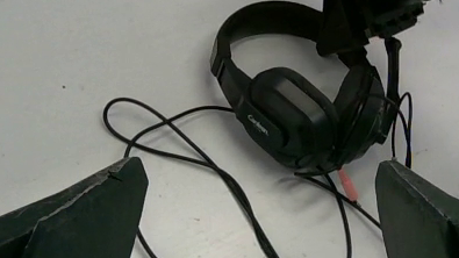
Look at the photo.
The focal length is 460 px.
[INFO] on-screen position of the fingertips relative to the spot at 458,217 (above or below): Above
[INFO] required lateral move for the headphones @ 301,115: Right
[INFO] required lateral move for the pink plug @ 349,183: Right
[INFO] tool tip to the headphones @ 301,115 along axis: 143 mm
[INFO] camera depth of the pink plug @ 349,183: 410 mm
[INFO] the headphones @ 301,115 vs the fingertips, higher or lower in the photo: Higher
